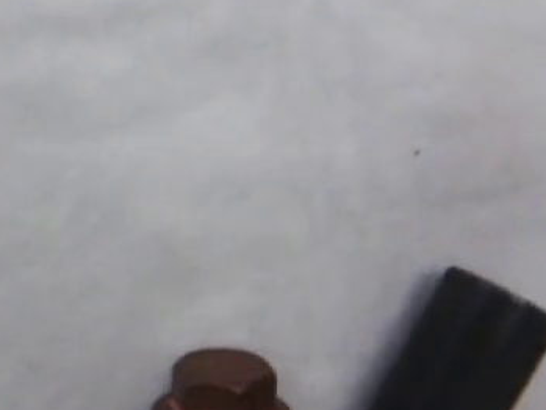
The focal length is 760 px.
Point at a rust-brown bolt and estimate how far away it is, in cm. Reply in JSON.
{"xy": [221, 404], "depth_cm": 10.7}
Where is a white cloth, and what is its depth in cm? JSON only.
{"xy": [24, 141], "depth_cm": 10.9}
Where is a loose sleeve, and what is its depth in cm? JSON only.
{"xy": [452, 393], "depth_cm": 11.1}
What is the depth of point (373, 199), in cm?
11.8
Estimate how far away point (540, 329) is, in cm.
11.2
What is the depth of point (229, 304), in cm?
11.7
